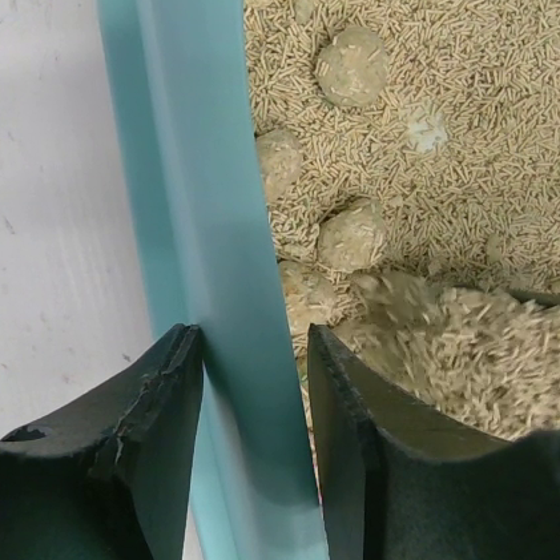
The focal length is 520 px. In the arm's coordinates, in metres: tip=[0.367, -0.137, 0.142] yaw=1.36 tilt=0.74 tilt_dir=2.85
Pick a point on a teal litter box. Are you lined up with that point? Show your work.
Teal litter box: at (169, 0)
Going straight down, the gripper lands at: (254, 334)
Offset right in the image ≈ -0.019 m
Offset up in the image ≈ 0.078 m
Image right, in the arm's axes = (cos(yaw), sin(yaw)) = (cos(1.36), sin(1.36)) = (0.209, 0.978)
Image up, in the arm's axes = (-sin(yaw), cos(yaw)) = (-0.978, 0.209)
Move = offset right × image right + offset up × image up = -0.019 × (0.209, 0.978) + 0.078 × (-0.978, 0.209) = (-0.080, -0.002) m
Target = tip + move = (0.367, -0.137) + (-0.080, -0.002) = (0.287, -0.139) m
Distance to move = √((-0.080)² + (-0.002)²) = 0.080 m
Lined up (within 0.02 m)? 0.080 ≥ 0.02, so no
